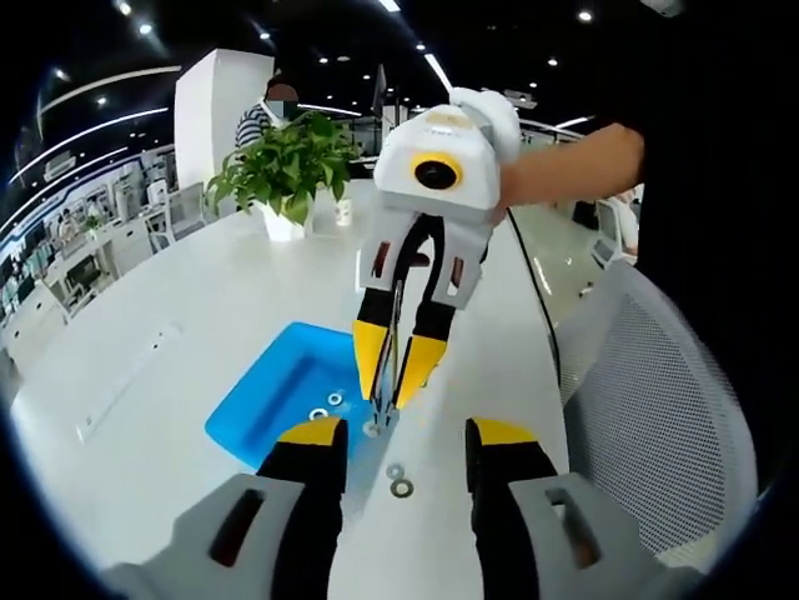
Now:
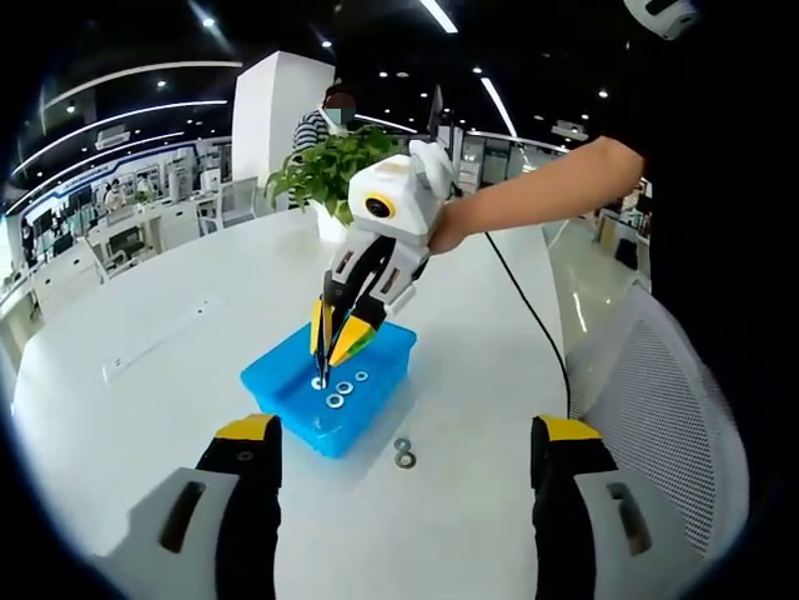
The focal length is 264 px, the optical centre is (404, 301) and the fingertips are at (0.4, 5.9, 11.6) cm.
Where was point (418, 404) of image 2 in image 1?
[404, 422]
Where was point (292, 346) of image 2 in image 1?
[256, 378]
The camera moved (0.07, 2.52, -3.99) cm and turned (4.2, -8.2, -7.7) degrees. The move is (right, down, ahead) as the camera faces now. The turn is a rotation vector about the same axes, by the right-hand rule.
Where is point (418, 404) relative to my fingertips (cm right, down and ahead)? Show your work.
Same point in image 1: (404, 422)
Lens distortion: small
With the camera's turn undone = (404, 422) rotated by (-4.2, 8.2, 7.7) degrees = (424, 448)
Disparity in y = 448 - 404 = 44 px
Pixels from centre = 448 - 301 = 147 px
Depth = (focal length * move down - pixels from centre * move ahead) / disparity = (264 * 2.52 - 147 * (-3.99)) / 44 = (665.28 - (-586.53)) / 44 = 1251.81 / 44 = 28.5 cm
Right of the camera ≈ 1.6 cm
Down from the camera ≈ 11.7 cm
From the fingertips = (right, down, depth) - fingertips = (1.6, 11.7, 28.5) - (0.4, 5.9, 11.6) = (1.2, 5.8, 16.9) cm
Between the fingers? no
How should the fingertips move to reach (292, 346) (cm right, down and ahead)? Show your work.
Same point in image 1: (256, 378)
Lens distortion: too large to triangulate
Depth by eye ≈ 28.0 cm
Right of the camera ≈ -12.8 cm
Down from the camera ≈ 5.2 cm
From the fingertips = (right, down, depth) - fingertips = (-12.8, 5.2, 28.0) - (0.4, 5.9, 11.6) = (-13.2, -0.7, 16.4) cm
Between the fingers? no
